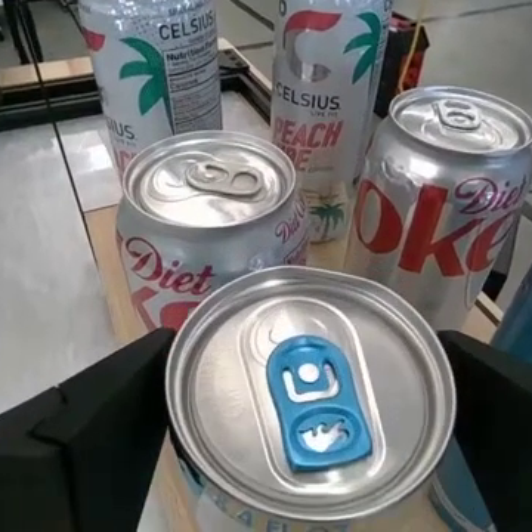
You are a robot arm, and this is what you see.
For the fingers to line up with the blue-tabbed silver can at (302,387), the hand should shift 0.4 cm left.
